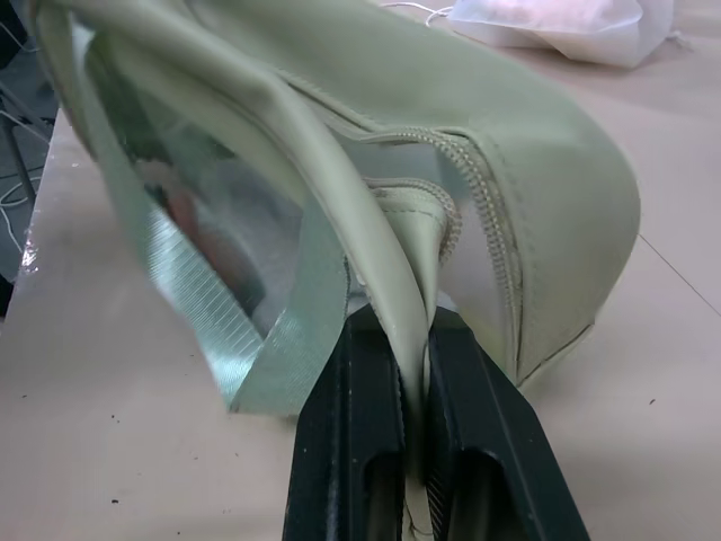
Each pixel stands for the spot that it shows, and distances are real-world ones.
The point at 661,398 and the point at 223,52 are 22.9 centimeters apart.
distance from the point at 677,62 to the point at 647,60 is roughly 2.8 centimeters
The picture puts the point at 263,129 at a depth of 9.9 centimeters.
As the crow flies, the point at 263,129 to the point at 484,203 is 5.1 centimeters.
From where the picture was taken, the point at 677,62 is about 43.4 centimeters away.
